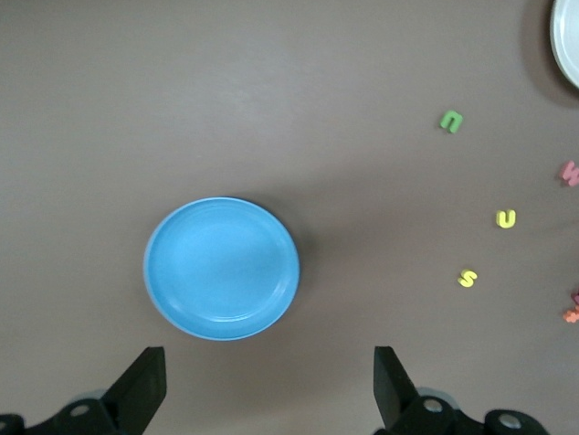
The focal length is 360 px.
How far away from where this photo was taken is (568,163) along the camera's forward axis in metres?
0.48

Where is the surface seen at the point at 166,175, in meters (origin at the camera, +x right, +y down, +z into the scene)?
(-0.157, -0.053, 0.454)

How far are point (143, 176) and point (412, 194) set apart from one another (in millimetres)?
354

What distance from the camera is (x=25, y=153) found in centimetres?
43.7

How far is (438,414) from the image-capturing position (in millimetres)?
99

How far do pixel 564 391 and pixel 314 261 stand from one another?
48.0 centimetres

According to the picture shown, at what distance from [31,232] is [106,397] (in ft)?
1.45

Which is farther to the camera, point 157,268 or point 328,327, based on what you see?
point 328,327

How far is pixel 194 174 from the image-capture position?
1.495 feet

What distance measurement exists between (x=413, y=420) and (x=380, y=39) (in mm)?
442

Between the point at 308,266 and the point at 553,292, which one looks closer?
the point at 308,266

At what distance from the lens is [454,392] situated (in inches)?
21.87

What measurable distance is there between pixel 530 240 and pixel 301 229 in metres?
0.34

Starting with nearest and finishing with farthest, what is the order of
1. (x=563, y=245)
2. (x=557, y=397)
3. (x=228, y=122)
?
(x=228, y=122)
(x=563, y=245)
(x=557, y=397)

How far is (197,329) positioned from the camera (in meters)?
0.48

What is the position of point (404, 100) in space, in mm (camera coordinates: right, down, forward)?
(147, -149, 452)

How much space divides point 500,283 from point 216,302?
1.365 ft

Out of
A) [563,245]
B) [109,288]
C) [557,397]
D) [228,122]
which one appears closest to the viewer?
[228,122]

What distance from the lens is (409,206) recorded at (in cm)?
48.3

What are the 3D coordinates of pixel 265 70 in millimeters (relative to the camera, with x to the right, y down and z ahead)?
(-30, -179, 434)

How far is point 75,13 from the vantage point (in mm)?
408

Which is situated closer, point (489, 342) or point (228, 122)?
point (228, 122)

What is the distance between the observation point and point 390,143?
46.3 cm
